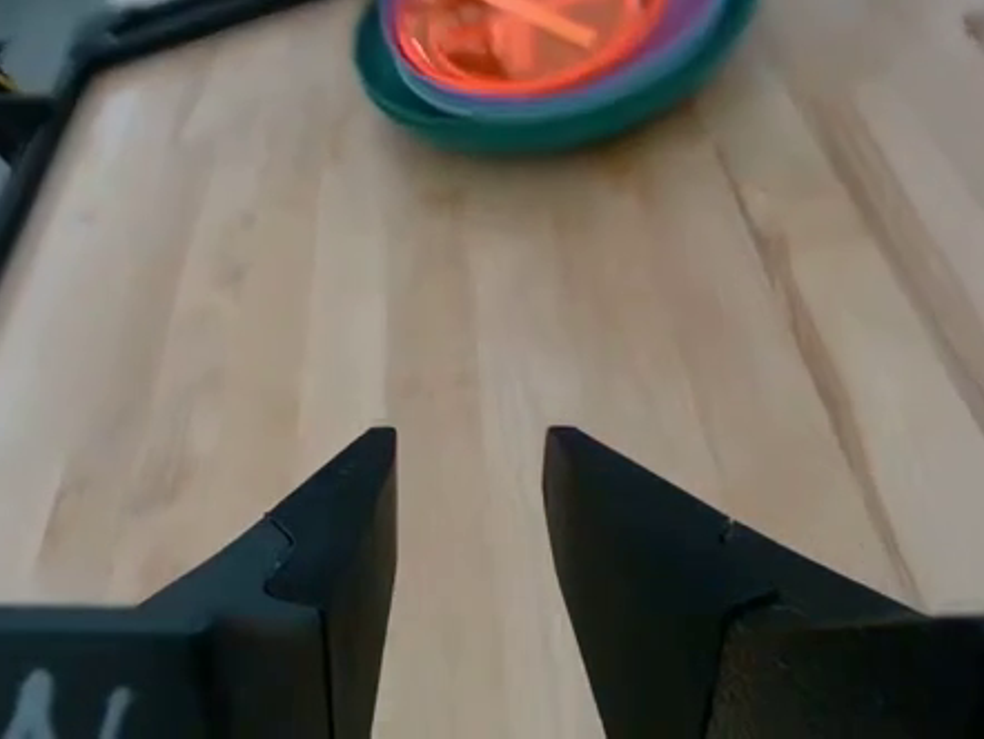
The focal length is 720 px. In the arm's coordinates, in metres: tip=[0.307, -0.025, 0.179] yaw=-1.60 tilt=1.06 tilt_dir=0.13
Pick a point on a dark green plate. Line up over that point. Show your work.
Dark green plate: pixel (457, 134)
Where the gripper would land: (594, 734)
Offset right in the picture ≈ -0.024 m
Offset up in the picture ≈ 0.304 m
Picture right, in the arm's axes = (cos(yaw), sin(yaw)) = (cos(-1.60), sin(-1.60)) = (-0.029, -1.000)
Picture up, in the arm's axes = (-sin(yaw), cos(yaw)) = (1.000, -0.029)
Move = offset right × picture right + offset up × picture up = -0.024 × (-0.029, -1.000) + 0.304 × (1.000, -0.029) = (0.305, 0.015) m
New position = tip + move = (0.307, -0.025) + (0.305, 0.015) = (0.612, -0.010) m
Length of the move = √(0.305² + 0.015²) = 0.305 m
Lined up to begin with (within 0.02 m)? 0.305 ≥ 0.02, so no
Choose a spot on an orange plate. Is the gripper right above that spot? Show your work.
Orange plate: pixel (526, 12)
Where the gripper would land: (594, 734)
Offset right in the picture ≈ 0.029 m, ignoring height (the point only appears left of the landing spot because of the viewpoint)
Offset up in the picture ≈ 0.380 m
Picture right, in the arm's axes = (cos(yaw), sin(yaw)) = (cos(-1.60), sin(-1.60)) = (-0.029, -1.000)
Picture up, in the arm's axes = (-sin(yaw), cos(yaw)) = (1.000, -0.029)
Move = offset right × picture right + offset up × picture up = 0.029 × (-0.029, -1.000) + 0.380 × (1.000, -0.029) = (0.379, -0.040) m
New position = tip + move = (0.307, -0.025) + (0.379, -0.040) = (0.686, -0.065) m
Length of the move = √(0.379² + (-0.040)²) = 0.381 m
Lined up (within 0.02 m)? 0.381 ≥ 0.02, so no
